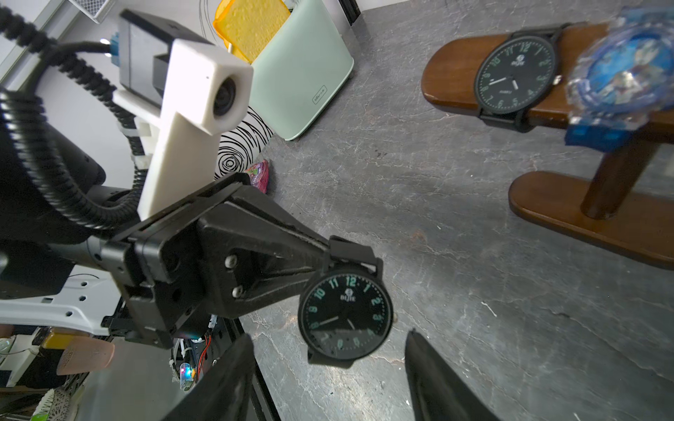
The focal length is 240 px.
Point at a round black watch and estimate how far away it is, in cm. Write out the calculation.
Position in the image: (345, 313)
Edges: (300, 297), (392, 308)
Size in the image = √((392 − 300)² + (308 − 297)²) = 93 px
Physical size ≈ 3.7 cm
Distance from the camera = focal length × physical size / size in the image = 240 × 3.7 / 93 = 9.5 cm
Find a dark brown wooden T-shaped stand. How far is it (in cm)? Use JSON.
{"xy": [588, 208], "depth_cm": 19.3}
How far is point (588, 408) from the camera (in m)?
0.168
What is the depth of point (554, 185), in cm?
22.1
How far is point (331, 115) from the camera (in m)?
0.508
